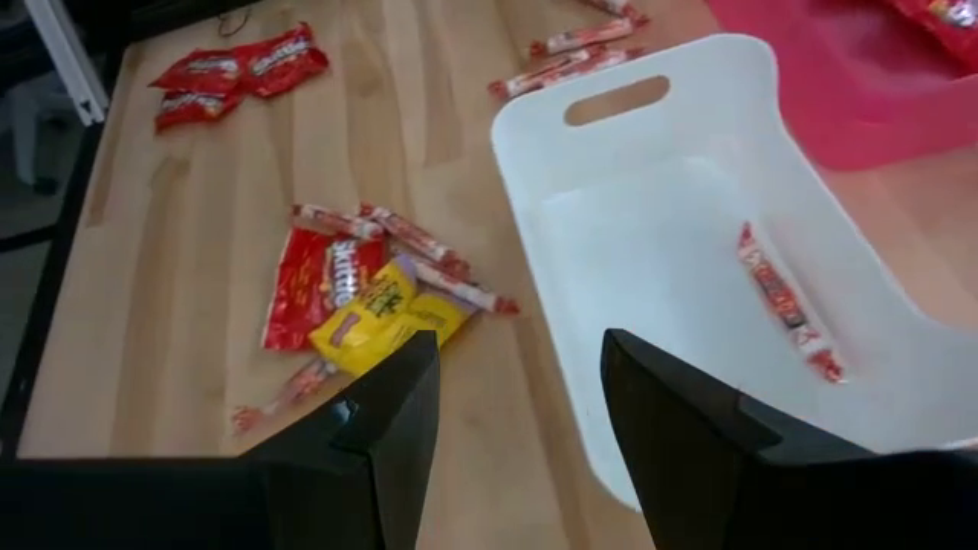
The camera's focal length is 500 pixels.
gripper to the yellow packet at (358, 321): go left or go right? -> Left!
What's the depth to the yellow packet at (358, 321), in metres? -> The depth is 0.269 m.
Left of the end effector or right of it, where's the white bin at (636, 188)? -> From what I can see, right.
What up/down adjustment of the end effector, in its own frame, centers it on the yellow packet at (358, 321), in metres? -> In the gripper's frame, the vertical correction needed to align with the yellow packet at (358, 321) is 0.063 m down.
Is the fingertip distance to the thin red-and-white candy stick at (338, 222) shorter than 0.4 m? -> Yes
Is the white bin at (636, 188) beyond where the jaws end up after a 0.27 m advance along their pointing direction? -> No
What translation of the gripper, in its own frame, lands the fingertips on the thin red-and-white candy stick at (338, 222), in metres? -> Shift 0.108 m left, 0.027 m down and 0.219 m forward.
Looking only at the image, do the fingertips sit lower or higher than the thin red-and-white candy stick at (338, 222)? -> In the image, the fingertips appear lower than the thin red-and-white candy stick at (338, 222).
